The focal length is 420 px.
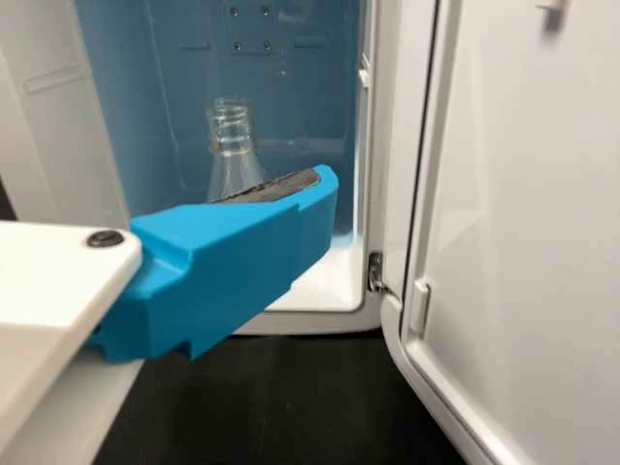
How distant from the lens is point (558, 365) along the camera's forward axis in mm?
172

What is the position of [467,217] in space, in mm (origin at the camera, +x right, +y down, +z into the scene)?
(78, -8, 205)

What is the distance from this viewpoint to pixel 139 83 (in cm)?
40.4

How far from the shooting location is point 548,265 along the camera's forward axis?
0.548 feet

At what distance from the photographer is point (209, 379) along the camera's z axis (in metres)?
0.303

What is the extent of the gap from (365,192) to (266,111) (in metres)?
0.225

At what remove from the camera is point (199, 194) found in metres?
0.501

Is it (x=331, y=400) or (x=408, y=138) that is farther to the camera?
(x=331, y=400)

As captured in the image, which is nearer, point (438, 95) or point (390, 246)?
point (438, 95)

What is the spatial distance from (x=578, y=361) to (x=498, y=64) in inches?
4.73

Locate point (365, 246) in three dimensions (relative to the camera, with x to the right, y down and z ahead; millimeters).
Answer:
(41, 9, 293)

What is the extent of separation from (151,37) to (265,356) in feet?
1.068

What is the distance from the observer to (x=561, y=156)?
0.153 metres

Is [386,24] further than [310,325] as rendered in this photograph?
No

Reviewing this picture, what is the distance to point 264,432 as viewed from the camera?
266mm

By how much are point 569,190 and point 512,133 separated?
32 millimetres

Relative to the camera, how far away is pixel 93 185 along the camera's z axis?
32.8 centimetres

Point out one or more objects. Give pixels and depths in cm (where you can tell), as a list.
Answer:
- flask [231, 136]
- door [523, 194]: 17.1 cm
